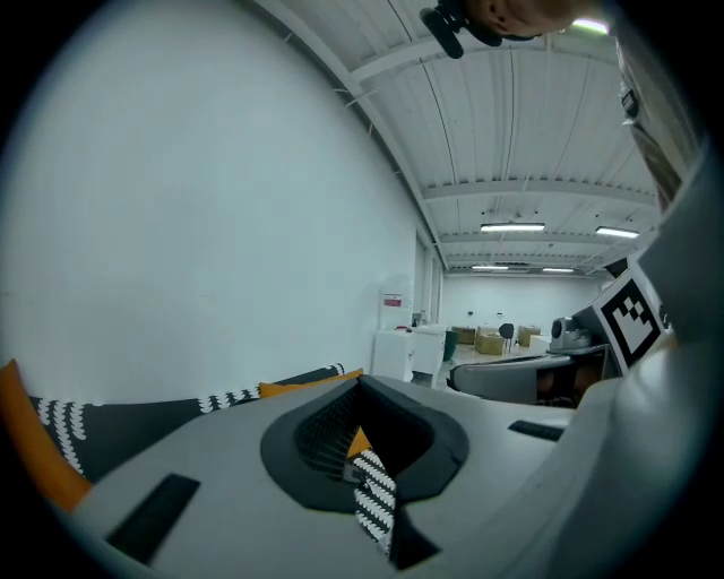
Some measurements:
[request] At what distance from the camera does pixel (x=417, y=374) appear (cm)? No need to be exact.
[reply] About 230 centimeters from the camera.
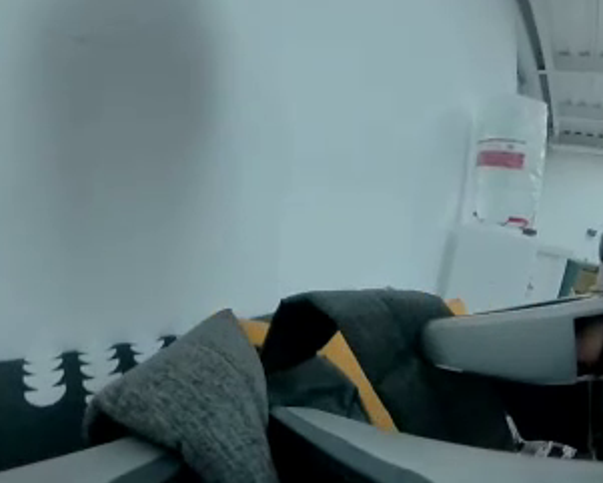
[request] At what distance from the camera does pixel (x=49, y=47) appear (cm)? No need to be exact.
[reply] About 23 centimeters from the camera.
